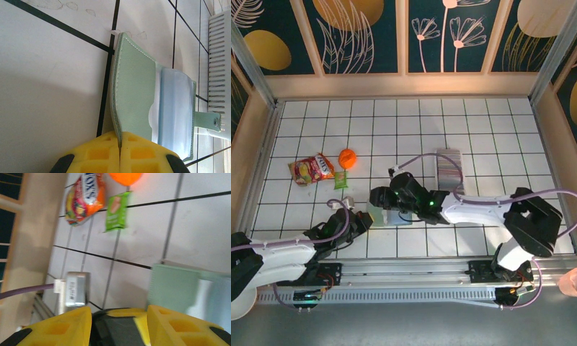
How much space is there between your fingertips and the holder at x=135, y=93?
0.03 m
